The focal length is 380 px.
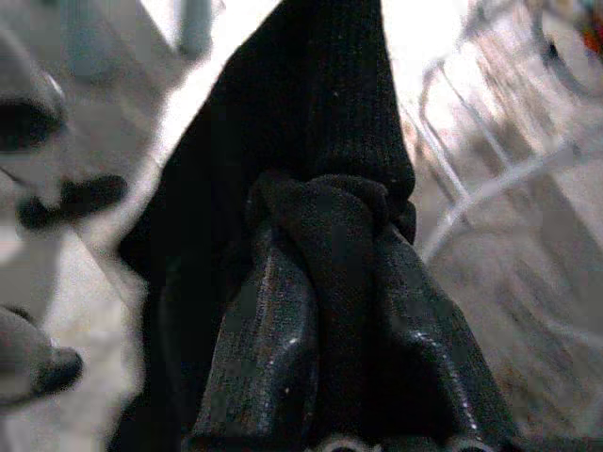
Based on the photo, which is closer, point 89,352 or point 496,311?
point 89,352

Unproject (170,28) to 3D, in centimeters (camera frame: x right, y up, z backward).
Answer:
(-31.2, 45.7, -91.1)

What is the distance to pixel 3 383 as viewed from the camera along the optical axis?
13.60 inches

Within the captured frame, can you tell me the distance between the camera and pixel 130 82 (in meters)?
0.830

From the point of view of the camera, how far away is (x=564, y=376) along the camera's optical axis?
0.968 metres

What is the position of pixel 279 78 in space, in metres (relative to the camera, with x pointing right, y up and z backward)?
(-0.005, 0.036, -0.097)

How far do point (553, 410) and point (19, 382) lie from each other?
1.118m

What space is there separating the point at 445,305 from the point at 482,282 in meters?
1.031

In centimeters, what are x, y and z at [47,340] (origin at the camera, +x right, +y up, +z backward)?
(-28.9, -14.2, -43.1)

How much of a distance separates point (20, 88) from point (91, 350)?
1.539ft

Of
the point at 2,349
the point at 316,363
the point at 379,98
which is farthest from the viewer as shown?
the point at 2,349

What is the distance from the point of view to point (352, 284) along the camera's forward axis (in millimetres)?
62

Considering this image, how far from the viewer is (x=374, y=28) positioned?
0.086 meters

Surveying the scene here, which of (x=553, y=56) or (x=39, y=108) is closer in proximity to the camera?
(x=39, y=108)

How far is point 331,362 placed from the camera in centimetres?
5.8

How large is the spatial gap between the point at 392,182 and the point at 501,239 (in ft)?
3.624

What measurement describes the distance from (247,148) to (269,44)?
1.09 inches

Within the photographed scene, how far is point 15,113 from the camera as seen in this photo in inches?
15.50

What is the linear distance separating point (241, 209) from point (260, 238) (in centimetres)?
3.7

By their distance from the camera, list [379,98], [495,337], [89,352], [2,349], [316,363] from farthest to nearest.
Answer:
1. [495,337]
2. [89,352]
3. [2,349]
4. [379,98]
5. [316,363]

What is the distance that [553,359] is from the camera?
97.2cm

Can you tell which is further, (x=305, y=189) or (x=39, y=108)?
(x=39, y=108)

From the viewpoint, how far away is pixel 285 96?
0.097 meters
